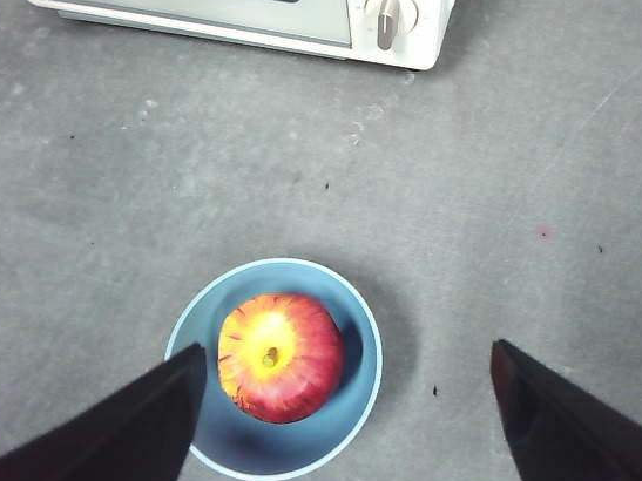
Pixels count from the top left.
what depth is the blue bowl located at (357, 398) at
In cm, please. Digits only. 30.4
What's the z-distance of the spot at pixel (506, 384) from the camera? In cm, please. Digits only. 11.0
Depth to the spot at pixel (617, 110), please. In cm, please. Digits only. 39.5
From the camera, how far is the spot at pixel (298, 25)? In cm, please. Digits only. 40.0
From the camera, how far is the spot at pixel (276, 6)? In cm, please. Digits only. 39.0
